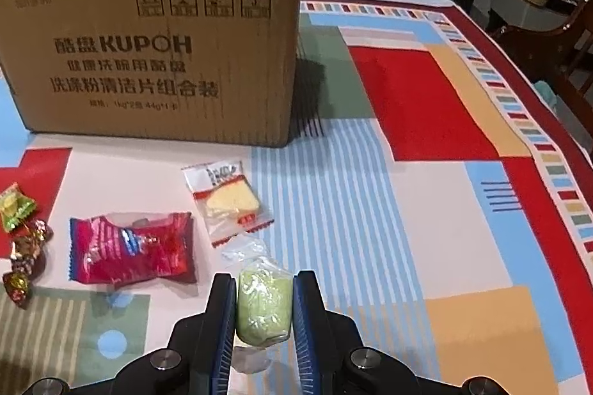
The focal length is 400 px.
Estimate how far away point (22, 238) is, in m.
0.21
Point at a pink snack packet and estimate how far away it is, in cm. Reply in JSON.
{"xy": [132, 248], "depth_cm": 20.2}
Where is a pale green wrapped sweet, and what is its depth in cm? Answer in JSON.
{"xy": [261, 301], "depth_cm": 11.3}
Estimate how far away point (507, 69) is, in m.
0.40
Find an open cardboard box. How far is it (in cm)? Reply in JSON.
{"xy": [149, 44], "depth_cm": 23.4}
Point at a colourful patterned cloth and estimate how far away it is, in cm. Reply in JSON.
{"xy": [418, 183], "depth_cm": 27.3}
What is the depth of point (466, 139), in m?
0.31
